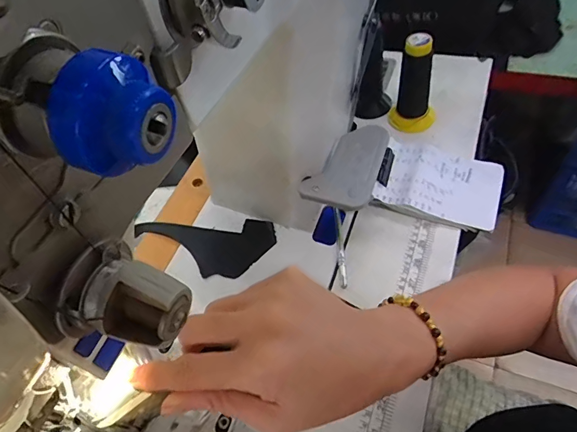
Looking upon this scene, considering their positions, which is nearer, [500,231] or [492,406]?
[492,406]

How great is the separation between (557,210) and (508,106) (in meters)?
0.635

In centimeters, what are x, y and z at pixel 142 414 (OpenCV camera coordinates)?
(-7.7, 10.4, 21.4)

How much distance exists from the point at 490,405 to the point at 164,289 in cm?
57.5

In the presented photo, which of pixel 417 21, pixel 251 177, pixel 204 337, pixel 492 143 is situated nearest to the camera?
pixel 204 337

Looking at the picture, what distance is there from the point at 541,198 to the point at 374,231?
102.4 centimetres

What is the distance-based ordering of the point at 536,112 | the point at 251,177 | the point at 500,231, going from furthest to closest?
the point at 500,231
the point at 536,112
the point at 251,177

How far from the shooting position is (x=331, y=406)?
0.668 ft

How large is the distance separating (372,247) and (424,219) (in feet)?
0.239

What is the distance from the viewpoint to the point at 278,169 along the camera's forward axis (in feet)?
1.396

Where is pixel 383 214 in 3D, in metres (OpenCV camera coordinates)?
(0.118, -0.002, 0.505)

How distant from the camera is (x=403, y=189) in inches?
20.06

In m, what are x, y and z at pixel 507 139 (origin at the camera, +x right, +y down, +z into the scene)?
(0.527, -0.183, 0.984)

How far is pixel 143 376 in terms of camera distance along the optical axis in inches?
8.40

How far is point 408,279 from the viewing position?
44.7 cm

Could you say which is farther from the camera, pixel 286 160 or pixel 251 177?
pixel 251 177

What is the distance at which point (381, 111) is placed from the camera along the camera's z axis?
628mm

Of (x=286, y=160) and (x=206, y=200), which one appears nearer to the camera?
(x=286, y=160)

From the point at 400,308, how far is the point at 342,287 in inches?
8.02

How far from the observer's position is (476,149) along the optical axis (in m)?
0.663

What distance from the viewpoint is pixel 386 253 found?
473 mm

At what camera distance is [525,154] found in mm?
1073

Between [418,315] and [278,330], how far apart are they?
0.332 ft
